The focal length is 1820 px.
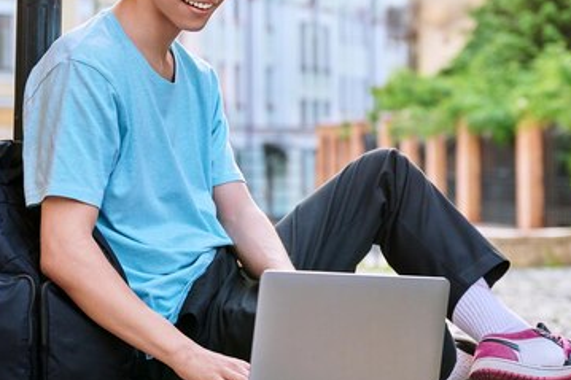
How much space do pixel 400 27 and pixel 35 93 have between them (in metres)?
51.0

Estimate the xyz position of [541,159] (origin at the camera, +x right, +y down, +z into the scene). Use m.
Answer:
(3.63, -0.43, 25.81)

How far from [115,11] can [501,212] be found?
24275mm

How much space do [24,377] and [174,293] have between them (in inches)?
12.9

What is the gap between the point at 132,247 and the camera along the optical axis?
11.4ft

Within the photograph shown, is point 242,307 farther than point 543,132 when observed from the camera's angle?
No

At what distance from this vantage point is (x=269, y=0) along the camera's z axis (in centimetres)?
4822

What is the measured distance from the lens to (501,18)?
31.4 m

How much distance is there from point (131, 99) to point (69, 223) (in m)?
0.29

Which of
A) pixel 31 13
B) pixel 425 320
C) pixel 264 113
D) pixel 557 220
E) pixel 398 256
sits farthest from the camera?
pixel 264 113

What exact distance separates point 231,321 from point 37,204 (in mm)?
441

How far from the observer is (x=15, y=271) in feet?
11.1

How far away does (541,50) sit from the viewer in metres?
30.1

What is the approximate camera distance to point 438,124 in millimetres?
29271

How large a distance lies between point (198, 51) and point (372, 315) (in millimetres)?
43040

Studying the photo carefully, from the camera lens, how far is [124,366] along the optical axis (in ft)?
11.4

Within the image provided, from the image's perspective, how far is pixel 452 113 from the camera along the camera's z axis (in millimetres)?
28749

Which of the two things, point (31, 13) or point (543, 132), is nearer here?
point (31, 13)

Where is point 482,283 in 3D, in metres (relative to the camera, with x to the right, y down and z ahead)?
(0.40, 0.19, 3.70)

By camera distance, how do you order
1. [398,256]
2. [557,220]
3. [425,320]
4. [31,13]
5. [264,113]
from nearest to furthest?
[425,320], [398,256], [31,13], [557,220], [264,113]

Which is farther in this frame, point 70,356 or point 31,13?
point 31,13

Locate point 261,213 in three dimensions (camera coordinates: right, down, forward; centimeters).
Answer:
(-5, 5, 366)

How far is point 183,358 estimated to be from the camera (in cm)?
325
